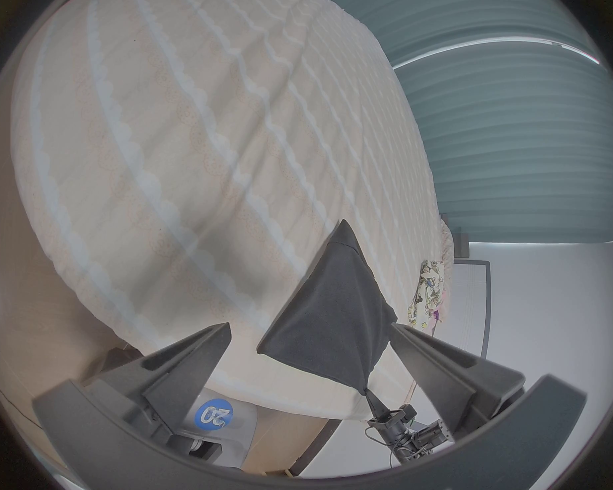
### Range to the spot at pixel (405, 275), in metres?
About 0.500 m

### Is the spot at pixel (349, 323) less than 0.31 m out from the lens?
Yes

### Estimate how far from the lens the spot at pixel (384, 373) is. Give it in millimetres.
About 439 mm

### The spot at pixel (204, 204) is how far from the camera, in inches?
About 5.2 in

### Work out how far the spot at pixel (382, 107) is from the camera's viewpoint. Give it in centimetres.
About 42.4 cm

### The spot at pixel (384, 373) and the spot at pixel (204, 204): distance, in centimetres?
About 63.4 cm

